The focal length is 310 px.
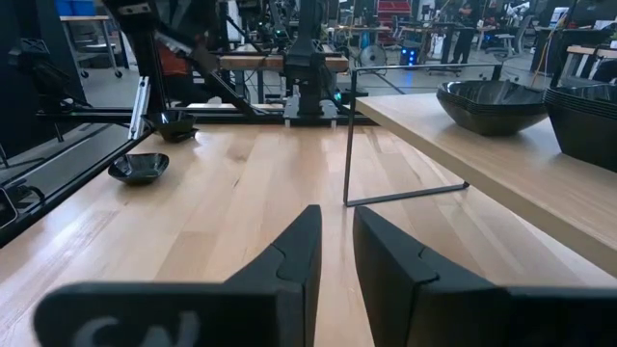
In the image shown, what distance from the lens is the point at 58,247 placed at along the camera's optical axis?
0.377 m

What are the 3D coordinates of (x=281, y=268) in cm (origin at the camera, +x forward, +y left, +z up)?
(6.4, 0.6, -2.0)

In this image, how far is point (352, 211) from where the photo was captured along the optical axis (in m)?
0.459

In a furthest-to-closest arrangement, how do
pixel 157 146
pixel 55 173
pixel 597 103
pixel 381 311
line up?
pixel 157 146, pixel 55 173, pixel 597 103, pixel 381 311

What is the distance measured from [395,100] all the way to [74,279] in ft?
1.363

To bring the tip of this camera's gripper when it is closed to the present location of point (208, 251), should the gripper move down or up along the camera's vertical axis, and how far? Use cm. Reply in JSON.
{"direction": "down", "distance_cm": 7.7}

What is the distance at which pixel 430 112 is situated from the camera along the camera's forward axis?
1.120 ft

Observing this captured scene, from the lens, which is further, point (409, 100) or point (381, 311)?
point (409, 100)

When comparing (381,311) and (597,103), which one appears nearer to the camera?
(381,311)

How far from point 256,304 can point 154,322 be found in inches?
0.46

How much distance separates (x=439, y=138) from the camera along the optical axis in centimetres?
26.8

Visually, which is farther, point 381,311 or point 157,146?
point 157,146

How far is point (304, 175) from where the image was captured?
0.559 meters

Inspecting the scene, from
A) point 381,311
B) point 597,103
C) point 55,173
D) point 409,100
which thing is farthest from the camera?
point 55,173

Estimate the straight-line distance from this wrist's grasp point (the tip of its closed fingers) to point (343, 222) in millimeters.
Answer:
331

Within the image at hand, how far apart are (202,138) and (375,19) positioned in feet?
12.728

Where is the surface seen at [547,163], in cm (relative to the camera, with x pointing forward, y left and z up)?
(22.1, -16.8, 0.6)

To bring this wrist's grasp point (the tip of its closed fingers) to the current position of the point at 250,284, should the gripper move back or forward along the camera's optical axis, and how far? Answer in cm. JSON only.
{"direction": "back", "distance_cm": 5.1}

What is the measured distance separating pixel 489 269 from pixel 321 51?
1.733 feet

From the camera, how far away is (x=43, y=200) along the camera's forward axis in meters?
0.457

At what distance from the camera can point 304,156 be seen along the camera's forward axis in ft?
2.078

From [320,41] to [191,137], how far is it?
0.368m

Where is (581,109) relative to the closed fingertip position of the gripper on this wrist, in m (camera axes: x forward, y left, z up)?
(0.096, -0.169, 0.059)

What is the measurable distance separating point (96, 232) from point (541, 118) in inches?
19.64

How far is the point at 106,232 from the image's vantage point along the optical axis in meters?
0.406

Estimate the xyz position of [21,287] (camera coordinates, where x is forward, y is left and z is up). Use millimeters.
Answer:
(321, 295, -119)

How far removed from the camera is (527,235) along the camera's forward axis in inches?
16.05
